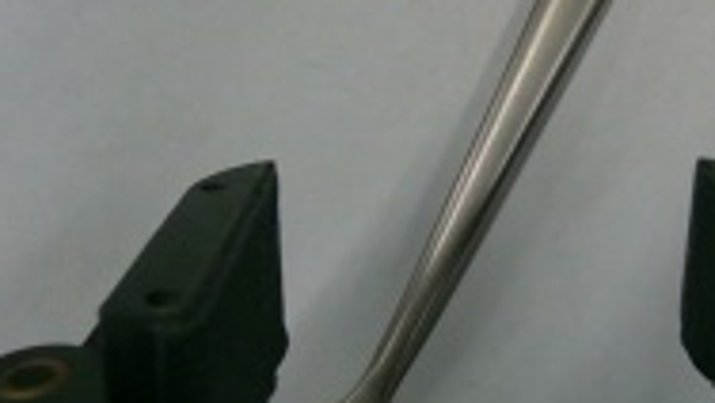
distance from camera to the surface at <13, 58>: 14.5 cm
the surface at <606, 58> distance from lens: 13.6 cm
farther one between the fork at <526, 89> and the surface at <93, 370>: the fork at <526, 89>
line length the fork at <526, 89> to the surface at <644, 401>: 5.5 cm
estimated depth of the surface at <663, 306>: 13.3 cm
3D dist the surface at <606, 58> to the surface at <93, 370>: 10.0 cm
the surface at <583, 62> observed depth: 13.6 cm
